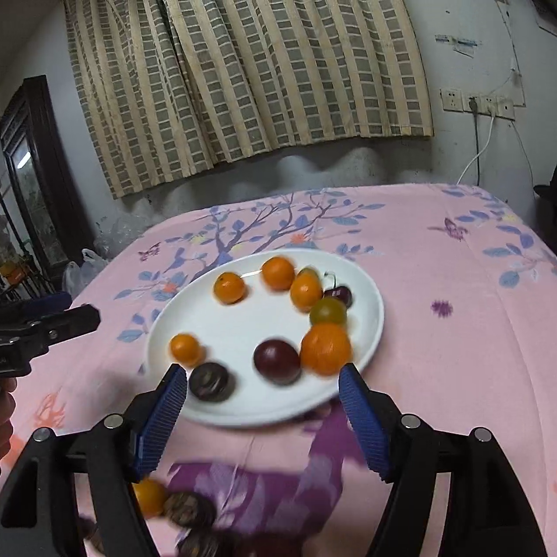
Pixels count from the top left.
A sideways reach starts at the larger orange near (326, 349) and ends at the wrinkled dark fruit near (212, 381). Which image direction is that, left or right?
left

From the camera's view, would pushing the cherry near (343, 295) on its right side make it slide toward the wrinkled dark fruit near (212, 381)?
yes

